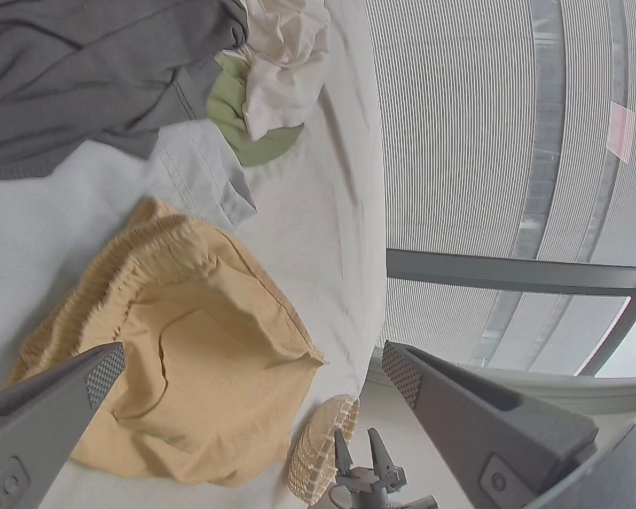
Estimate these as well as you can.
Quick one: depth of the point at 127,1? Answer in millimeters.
86 millimeters or so.

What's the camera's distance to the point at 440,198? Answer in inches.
Its depth is about 51.6 inches.

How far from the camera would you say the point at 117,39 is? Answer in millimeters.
I'd say 89 millimeters.

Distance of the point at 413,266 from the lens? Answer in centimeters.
The depth is 151.8 centimeters.

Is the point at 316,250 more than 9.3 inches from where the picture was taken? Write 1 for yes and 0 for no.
1

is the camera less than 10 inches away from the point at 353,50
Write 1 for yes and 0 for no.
0

